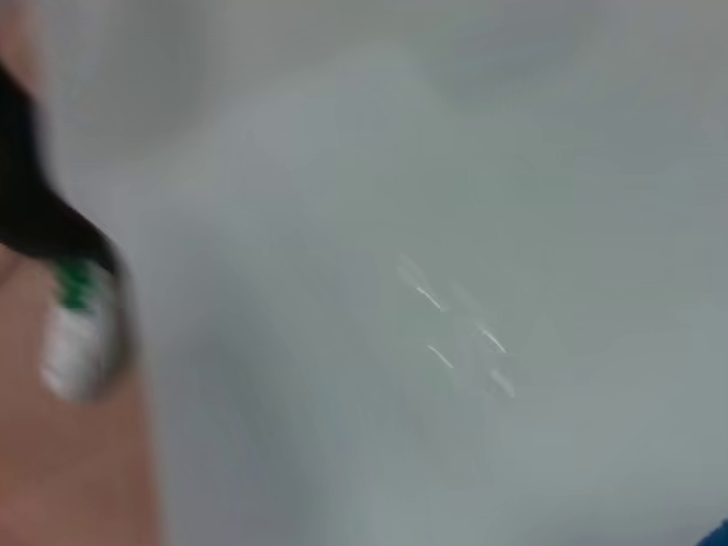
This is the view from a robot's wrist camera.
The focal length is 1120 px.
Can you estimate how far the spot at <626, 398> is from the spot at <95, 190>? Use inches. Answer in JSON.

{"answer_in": 7.7}

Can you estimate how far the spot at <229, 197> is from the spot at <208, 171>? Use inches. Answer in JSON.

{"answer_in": 0.5}

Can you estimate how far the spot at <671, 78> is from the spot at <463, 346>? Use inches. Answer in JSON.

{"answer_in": 3.3}

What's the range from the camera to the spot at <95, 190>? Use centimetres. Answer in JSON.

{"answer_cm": 37.1}

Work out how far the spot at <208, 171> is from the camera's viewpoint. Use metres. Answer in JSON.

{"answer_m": 0.346}

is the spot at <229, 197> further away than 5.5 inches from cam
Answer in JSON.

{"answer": true}

